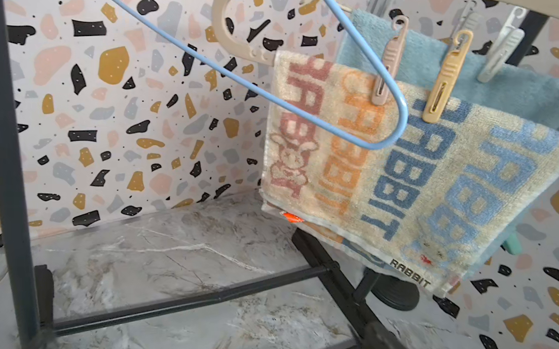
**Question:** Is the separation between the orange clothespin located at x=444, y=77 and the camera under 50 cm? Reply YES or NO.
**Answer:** YES

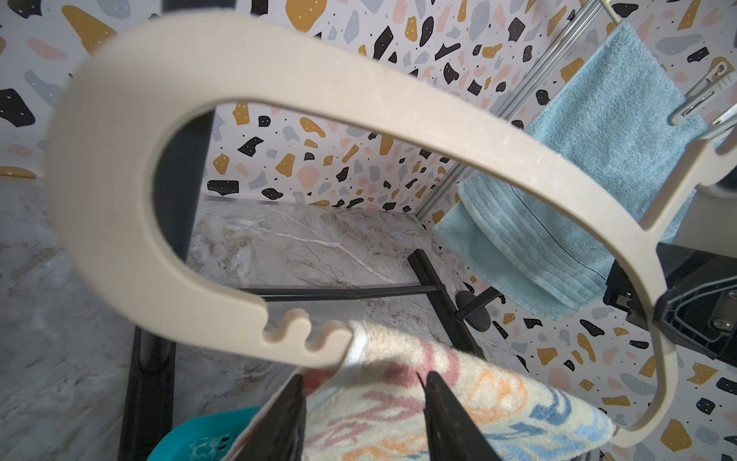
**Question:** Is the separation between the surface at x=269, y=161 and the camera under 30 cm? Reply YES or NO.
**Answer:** NO

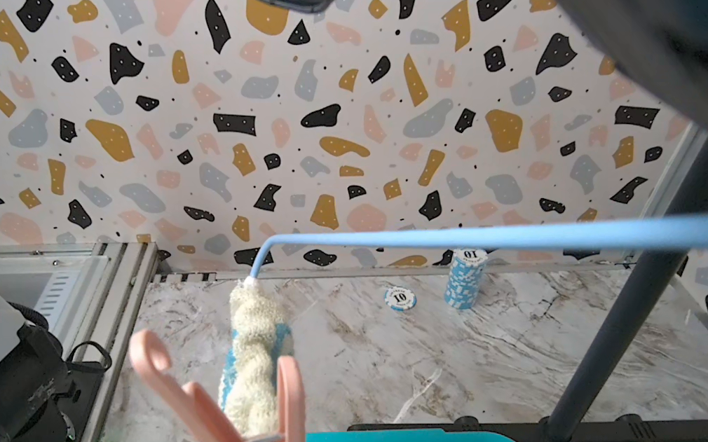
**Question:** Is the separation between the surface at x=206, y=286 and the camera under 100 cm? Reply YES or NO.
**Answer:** YES

